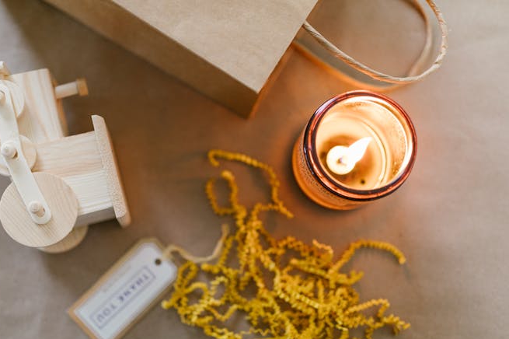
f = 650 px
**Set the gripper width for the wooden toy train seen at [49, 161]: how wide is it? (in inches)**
3

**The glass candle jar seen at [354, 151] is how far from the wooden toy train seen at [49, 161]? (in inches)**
8

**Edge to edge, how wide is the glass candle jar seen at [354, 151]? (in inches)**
3

